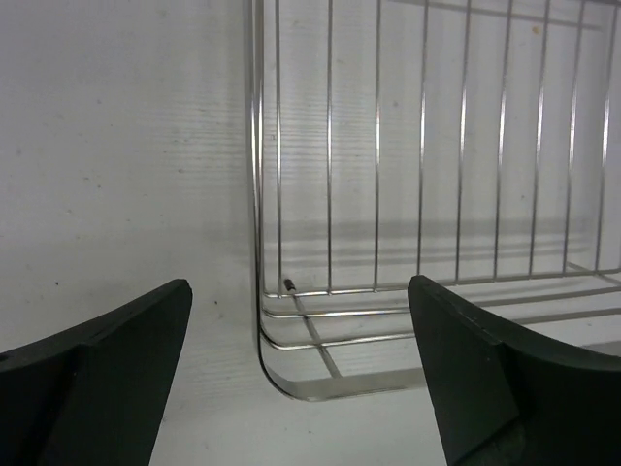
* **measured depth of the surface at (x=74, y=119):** 0.211 m
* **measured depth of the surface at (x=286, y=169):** 0.243 m
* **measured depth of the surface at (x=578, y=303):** 0.316 m
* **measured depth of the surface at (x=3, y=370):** 0.066 m
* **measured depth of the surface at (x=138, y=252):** 0.226 m
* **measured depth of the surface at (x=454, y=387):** 0.103 m
